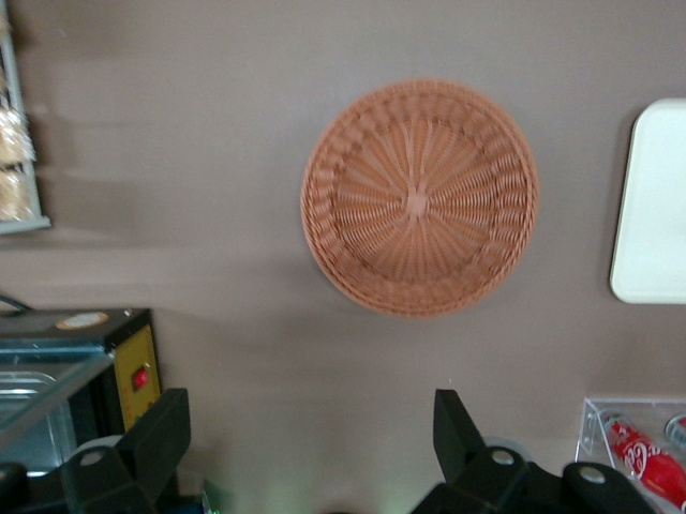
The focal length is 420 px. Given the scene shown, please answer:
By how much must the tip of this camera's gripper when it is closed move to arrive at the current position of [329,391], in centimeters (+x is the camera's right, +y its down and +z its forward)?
(-1.3, 14.3, 46.5)

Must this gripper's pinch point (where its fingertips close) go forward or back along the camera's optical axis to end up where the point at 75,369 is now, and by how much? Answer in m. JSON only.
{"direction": "forward", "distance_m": 0.303}

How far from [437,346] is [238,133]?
40.9 cm

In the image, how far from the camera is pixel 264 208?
575mm

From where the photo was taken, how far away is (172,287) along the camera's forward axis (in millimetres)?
604

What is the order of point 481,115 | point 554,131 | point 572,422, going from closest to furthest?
point 481,115 → point 554,131 → point 572,422

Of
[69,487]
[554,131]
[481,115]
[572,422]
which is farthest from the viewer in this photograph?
[572,422]

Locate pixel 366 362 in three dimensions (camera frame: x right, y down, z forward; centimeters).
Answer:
(3.0, 14.8, 61.6)

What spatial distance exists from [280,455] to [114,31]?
25.48 inches

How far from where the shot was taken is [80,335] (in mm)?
506

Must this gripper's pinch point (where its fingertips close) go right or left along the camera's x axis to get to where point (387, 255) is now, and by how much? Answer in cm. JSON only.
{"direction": "right", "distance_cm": 6.9}

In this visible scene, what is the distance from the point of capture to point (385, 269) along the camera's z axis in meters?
0.572

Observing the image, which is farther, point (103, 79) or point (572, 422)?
point (572, 422)

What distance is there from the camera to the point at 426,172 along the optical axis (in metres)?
0.551

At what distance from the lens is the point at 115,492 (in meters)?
0.087

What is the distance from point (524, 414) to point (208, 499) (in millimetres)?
521

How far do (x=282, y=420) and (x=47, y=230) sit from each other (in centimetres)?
44.2

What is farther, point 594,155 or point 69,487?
point 594,155

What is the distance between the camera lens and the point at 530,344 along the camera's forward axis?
601 mm

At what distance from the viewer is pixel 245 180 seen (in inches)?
22.35

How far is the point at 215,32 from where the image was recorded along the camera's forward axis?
0.531m

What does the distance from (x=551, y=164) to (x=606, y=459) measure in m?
0.451

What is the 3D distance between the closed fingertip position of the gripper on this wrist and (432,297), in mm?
411

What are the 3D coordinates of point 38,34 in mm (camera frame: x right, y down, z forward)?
(-400, -296, 539)

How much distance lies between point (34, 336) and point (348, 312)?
1.305 ft

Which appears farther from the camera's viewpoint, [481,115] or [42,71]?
[42,71]

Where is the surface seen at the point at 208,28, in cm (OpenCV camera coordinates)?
(-17.6, -30.1, 53.0)
